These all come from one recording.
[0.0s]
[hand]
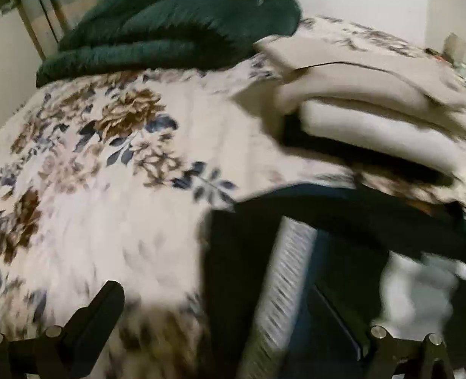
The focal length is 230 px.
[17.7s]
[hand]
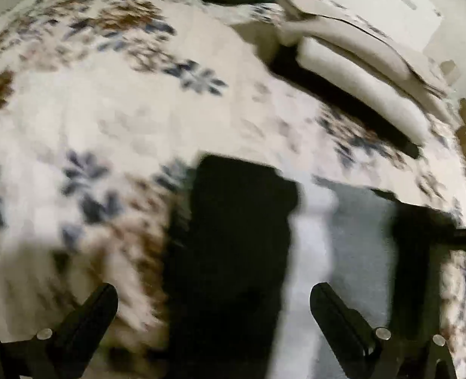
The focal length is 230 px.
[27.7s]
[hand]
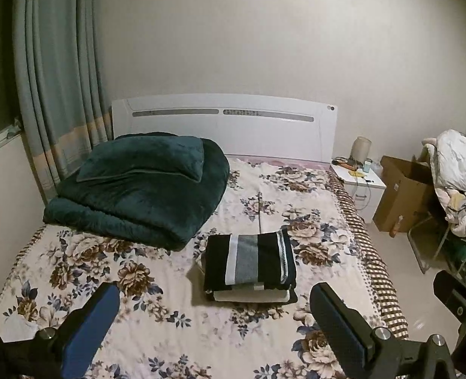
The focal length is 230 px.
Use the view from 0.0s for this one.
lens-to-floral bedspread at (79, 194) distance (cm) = 31
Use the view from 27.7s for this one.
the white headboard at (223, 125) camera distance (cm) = 174
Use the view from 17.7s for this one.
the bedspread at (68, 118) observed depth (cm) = 20
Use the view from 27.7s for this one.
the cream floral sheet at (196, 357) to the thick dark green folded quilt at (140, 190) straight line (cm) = 74
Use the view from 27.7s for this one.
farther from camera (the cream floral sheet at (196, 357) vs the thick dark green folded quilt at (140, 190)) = thick dark green folded quilt
